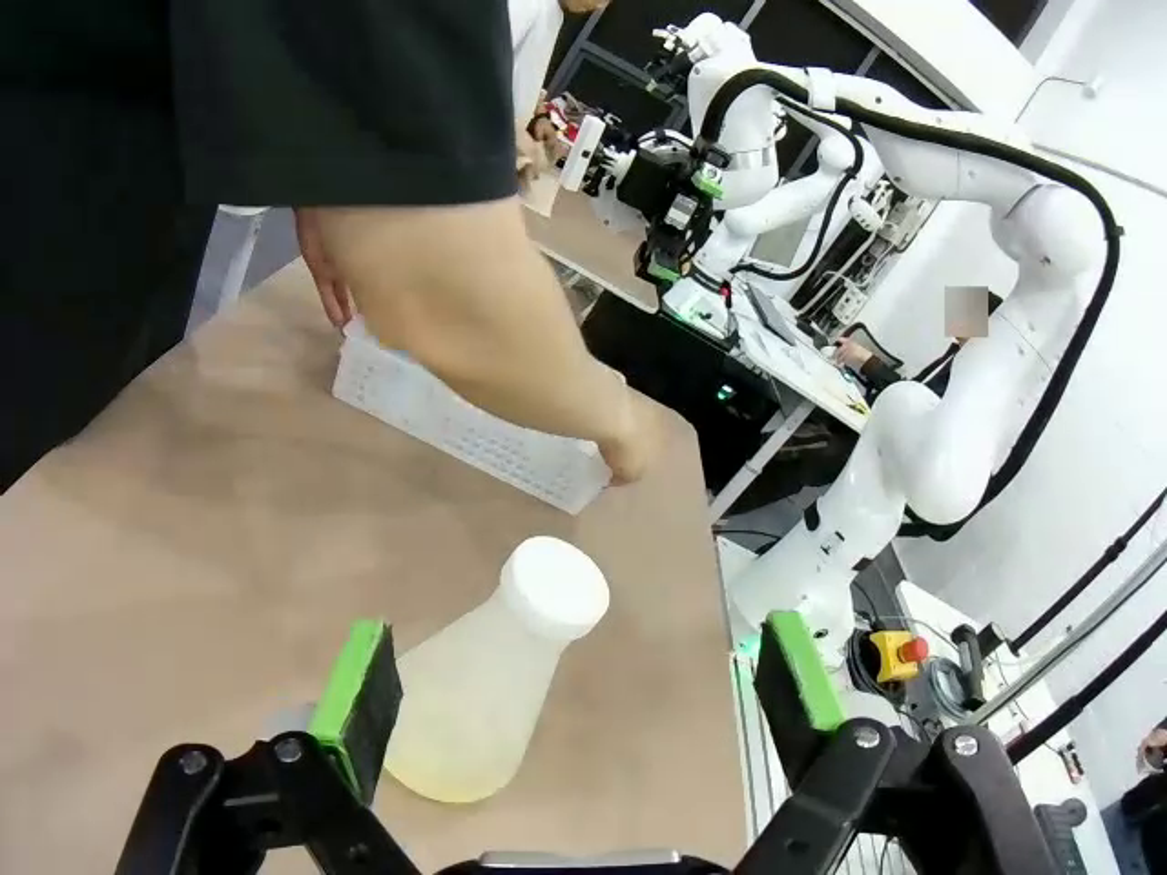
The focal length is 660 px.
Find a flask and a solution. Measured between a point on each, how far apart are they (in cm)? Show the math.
Flask: pixel (478, 699), depth ~ 31.3 cm
Solution: pixel (438, 770), depth ~ 33.8 cm
Difference in the image plane ~ 6.3 cm
Depth difference = 33.8 - 31.3 = 2.5 cm
Total distance = sqrt(difference in the image plane**2 + depth difference**2) = sqrt(6.3**2 + 2.5**2) = 6.8 cm
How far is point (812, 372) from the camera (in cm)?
208.4
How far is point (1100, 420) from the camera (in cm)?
225.6
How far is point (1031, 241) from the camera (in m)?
0.577
